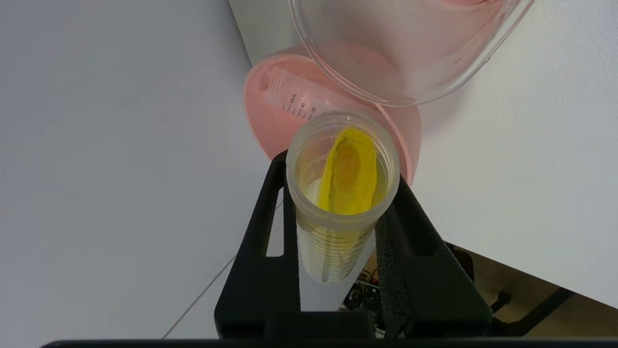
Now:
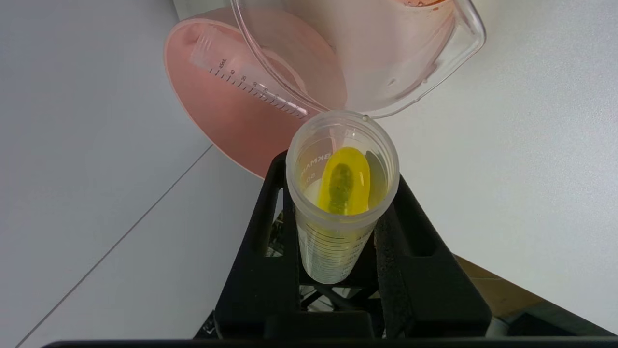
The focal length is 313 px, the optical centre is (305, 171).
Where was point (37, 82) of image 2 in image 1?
[148, 135]
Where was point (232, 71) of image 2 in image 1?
[303, 104]
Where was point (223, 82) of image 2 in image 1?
[295, 121]
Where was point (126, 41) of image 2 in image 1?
[214, 98]
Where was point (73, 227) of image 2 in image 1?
[170, 266]
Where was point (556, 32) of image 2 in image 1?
out of view
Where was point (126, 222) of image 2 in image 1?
[214, 265]
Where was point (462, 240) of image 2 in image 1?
[590, 275]
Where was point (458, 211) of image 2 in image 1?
[575, 235]
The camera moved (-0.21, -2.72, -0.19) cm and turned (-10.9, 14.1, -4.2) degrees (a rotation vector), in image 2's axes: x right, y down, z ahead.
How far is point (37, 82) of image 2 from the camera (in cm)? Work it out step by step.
Match in image 1: (148, 135)
Lens distortion: small
Without the rotation = (148, 135) rotated by (10.9, -14.1, 4.2) degrees = (30, 42)
Disparity in y = 42 - 82 = -40 px
Pixels from centre = 42 - 171 = -129 px
Depth = (focal length * move down - pixels from centre * move ahead) / disparity = (313 * (-2.72) - (-129) * (-0.19)) / (-40) = (-851.36 - 24.51) / (-40) = -875.87 / (-40) = 21.9 cm
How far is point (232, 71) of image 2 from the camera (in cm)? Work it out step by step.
Match in image 1: (303, 104)
Lens distortion: small
Without the rotation = (303, 104) rotated by (10.9, -14.1, 4.2) degrees = (229, 32)
Disparity in y = 32 - 71 = -39 px
Pixels from centre = 32 - 171 = -139 px
Depth = (focal length * move down - pixels from centre * move ahead) / disparity = (313 * (-2.72) - (-139) * (-0.19)) / (-39) = (-851.36 - 26.41) / (-39) = -877.77 / (-39) = 22.5 cm
